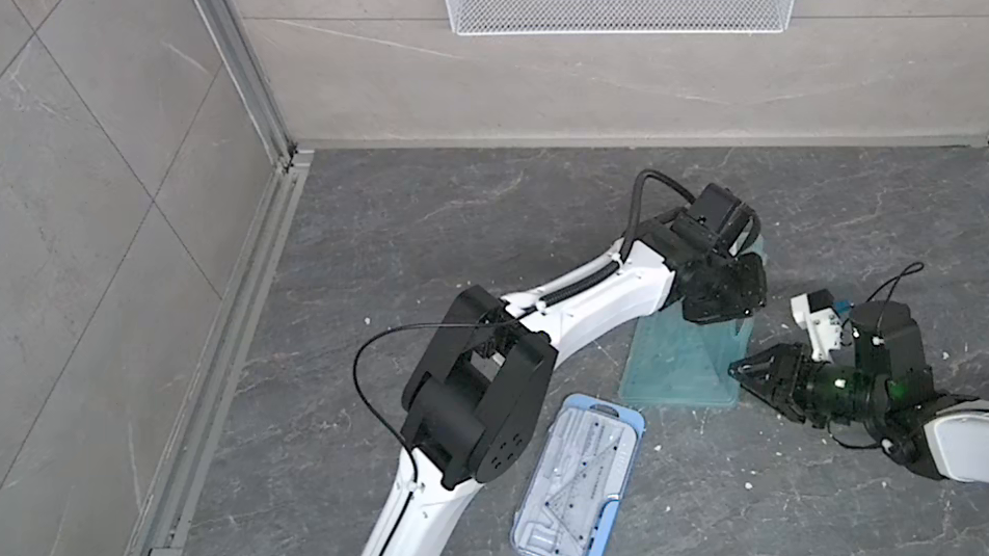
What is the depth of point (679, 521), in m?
0.86
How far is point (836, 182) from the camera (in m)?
1.19
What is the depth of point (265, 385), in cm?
96.8
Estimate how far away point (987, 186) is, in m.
1.19
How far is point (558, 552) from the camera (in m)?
0.81
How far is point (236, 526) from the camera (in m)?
0.85
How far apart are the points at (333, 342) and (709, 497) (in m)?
0.52
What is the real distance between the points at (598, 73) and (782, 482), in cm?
63.9
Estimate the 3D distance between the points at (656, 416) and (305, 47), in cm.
73.6
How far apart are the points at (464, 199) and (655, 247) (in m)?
0.52
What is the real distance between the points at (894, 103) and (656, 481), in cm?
71.5
